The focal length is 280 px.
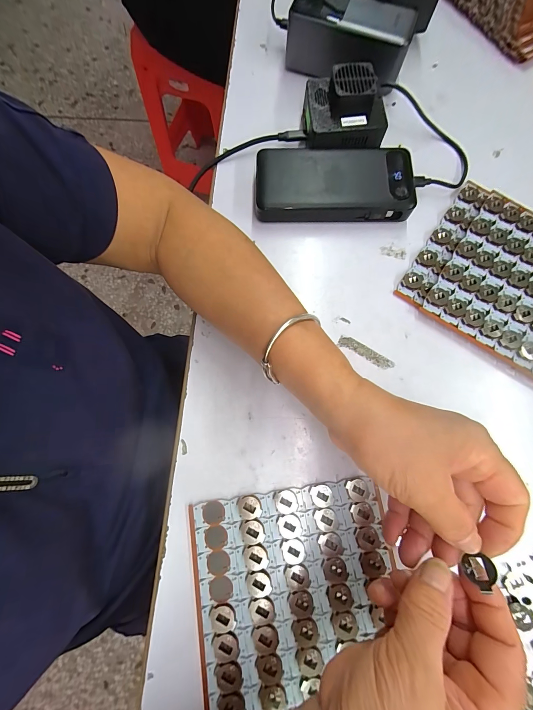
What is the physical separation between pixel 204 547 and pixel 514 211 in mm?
436

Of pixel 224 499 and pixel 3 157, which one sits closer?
pixel 3 157

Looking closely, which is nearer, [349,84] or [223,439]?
[223,439]

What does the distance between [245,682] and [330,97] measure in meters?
0.523

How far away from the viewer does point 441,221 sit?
0.985 ft

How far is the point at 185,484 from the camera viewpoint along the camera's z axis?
0.242 metres

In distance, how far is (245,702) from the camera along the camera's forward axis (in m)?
0.205

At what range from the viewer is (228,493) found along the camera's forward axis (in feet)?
0.787

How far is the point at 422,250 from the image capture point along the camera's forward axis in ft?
0.956

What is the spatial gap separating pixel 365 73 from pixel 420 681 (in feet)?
1.537

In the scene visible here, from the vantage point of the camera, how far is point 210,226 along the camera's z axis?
0.215 m

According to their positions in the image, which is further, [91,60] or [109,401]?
[91,60]

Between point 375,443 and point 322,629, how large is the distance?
17.0 centimetres

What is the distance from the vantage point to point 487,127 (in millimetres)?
334

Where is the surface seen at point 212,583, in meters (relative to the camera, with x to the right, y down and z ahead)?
(-0.043, 0.179, 0.223)

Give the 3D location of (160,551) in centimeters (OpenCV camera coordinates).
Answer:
(-8.6, 15.9, 23.0)

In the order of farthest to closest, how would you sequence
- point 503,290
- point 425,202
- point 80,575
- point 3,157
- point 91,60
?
point 91,60 → point 425,202 → point 503,290 → point 80,575 → point 3,157

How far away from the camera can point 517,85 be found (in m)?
0.351

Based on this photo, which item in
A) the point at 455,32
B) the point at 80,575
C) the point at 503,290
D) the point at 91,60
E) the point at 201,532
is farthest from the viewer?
the point at 91,60

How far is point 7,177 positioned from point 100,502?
0.700 ft

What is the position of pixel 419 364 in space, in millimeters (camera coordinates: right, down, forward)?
(143, 9, 265)

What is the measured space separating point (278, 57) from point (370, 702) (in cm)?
59.8

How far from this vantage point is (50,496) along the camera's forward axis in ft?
0.618
